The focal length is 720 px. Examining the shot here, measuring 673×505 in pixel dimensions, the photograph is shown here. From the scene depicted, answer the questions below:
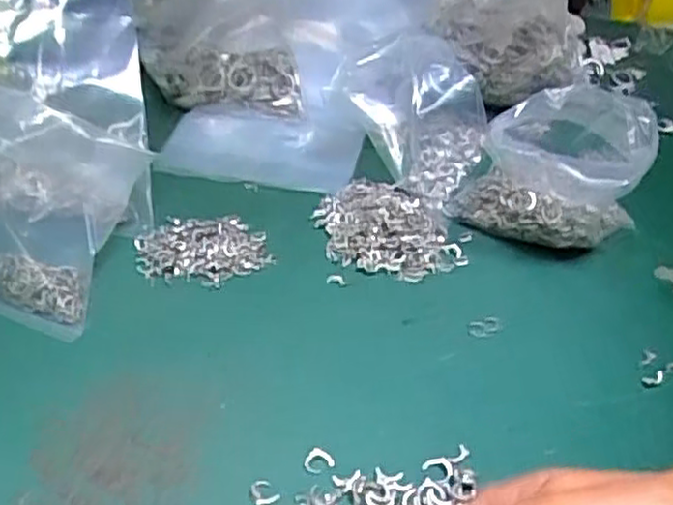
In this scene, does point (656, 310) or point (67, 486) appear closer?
point (67, 486)

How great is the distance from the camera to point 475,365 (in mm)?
426

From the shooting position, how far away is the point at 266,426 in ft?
1.256

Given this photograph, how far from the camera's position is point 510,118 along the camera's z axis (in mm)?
461

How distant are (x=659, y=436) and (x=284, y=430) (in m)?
0.207

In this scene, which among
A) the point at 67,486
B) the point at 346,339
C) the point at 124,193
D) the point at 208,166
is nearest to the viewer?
the point at 67,486

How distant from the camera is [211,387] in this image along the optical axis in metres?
0.405

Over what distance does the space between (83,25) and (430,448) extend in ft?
1.358

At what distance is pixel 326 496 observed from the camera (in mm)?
350

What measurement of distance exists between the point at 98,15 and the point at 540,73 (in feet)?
1.163

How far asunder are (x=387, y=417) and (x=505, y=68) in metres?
0.337

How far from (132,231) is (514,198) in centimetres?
26.7

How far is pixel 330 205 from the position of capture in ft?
1.735

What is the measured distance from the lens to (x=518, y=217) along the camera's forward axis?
49.6cm

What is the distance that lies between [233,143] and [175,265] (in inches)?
6.66

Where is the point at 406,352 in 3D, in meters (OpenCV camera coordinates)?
(0.042, 0.060, 0.434)

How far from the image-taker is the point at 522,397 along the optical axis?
0.401 m

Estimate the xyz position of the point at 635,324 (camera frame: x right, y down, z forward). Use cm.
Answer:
(19.2, 4.6, 45.6)

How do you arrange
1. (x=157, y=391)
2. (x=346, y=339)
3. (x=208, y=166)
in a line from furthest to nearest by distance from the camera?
1. (x=208, y=166)
2. (x=346, y=339)
3. (x=157, y=391)

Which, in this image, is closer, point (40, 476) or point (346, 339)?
point (40, 476)

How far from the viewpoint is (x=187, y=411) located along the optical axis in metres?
0.390

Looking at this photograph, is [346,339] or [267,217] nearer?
[346,339]

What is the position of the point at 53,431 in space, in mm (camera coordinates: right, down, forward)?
(-146, 93, 378)
